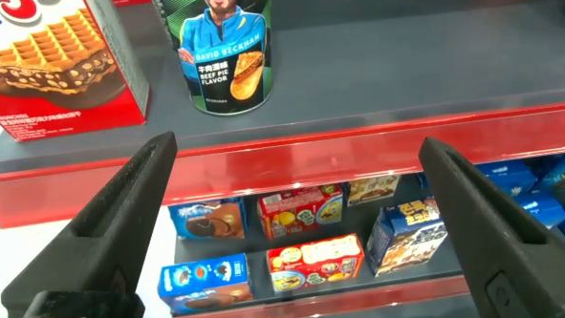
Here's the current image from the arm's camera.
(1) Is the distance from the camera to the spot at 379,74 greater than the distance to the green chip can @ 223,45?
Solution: Yes.
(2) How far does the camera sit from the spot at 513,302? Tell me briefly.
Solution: About 7.5 centimetres from the camera.
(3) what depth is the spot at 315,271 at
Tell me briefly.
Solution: Looks like 50.6 centimetres.
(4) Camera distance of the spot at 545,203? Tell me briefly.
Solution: Maybe 47.9 centimetres.
